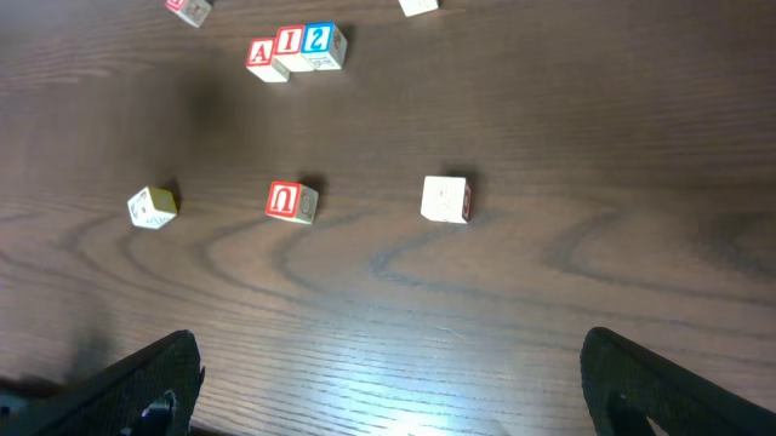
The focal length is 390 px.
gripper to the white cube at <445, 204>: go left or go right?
right
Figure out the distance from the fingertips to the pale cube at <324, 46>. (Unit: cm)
31.7
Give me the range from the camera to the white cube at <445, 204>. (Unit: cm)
28.3
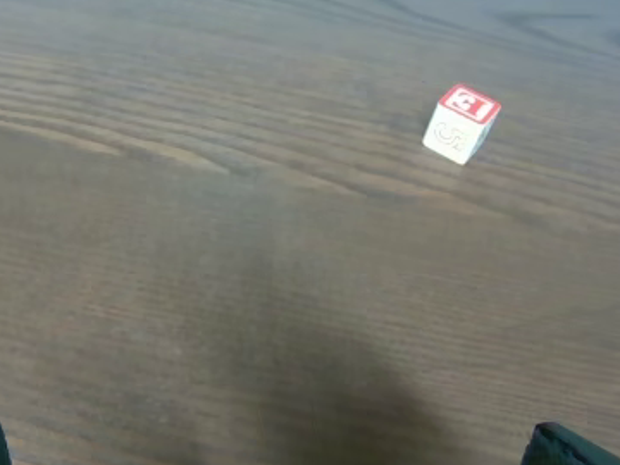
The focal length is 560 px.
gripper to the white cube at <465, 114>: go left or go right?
right
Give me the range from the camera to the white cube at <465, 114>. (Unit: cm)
32.1
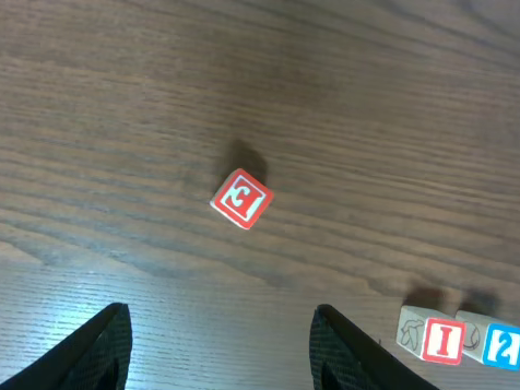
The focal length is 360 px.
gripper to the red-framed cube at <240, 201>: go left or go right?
right
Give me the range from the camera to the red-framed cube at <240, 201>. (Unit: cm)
23.1
